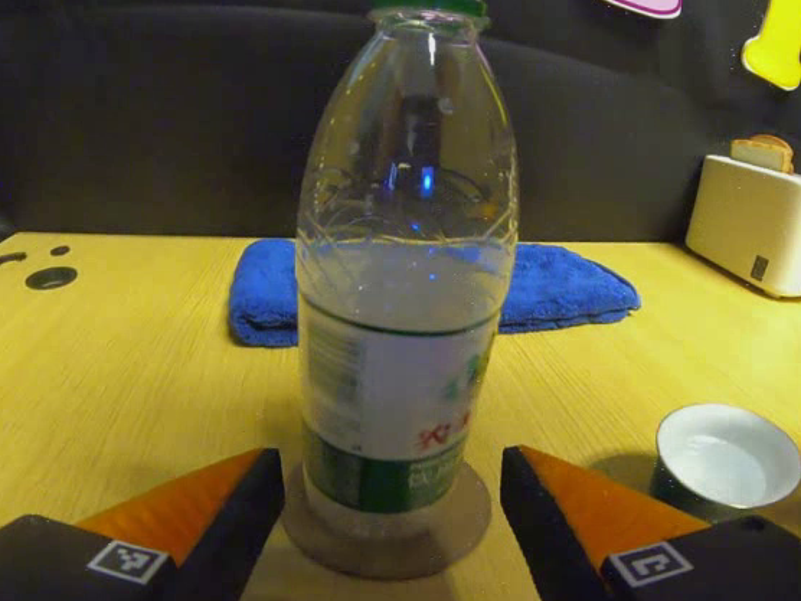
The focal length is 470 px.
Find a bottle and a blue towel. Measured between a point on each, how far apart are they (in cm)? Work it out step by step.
Bottle: pixel (405, 241), depth ≈ 10.2 cm
Blue towel: pixel (572, 291), depth ≈ 36.2 cm
Offset in the image plane ≈ 15.0 cm
Depth offset = 36.2 - 10.2 = 26.0 cm
Distance = √(offset in the image plane² + depth offset²) = √(15.0² + 26.0²) = 30.0 cm
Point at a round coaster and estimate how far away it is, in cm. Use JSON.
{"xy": [418, 555], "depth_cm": 14.5}
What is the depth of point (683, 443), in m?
0.172
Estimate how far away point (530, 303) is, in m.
0.347
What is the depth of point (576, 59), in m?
0.403
